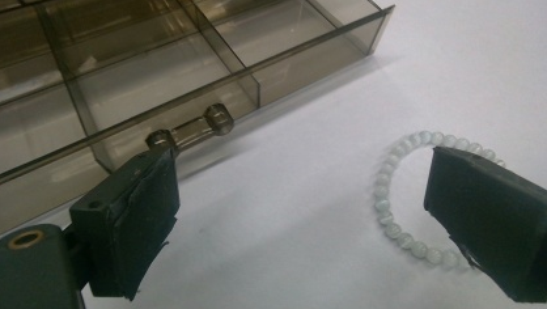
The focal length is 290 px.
Who's closer to the camera, the spot at column 246, row 249 or the spot at column 373, row 101? Tell me briefly.
the spot at column 246, row 249
Compute the depth of the spot at column 414, row 63 in camera coordinates. Tell me briefly.
About 16.3 centimeters.
please estimate depth for the spot at column 172, row 42
Answer in a sentence.
It's about 16.5 centimeters away.
Can you tell me which is farther away, the spot at column 12, row 56 or the spot at column 227, row 223? Answer in a sentence.
The spot at column 12, row 56 sits farther back.
Say the depth of the spot at column 213, row 157. Tell me briefly.
Roughly 12.8 centimeters.
From the spot at column 373, row 101, how far is the spot at column 213, row 157? Tell me briefly.
Approximately 8.6 centimeters.
How much is the distance from the spot at column 12, row 56 to the spot at column 246, row 249? Tell me briefly.
Estimated: 16.7 centimeters.
Find the real distance, not the image one, between the spot at column 227, row 223 and the spot at column 414, row 63. Answer in a sentence.
My estimate is 13.7 centimeters.
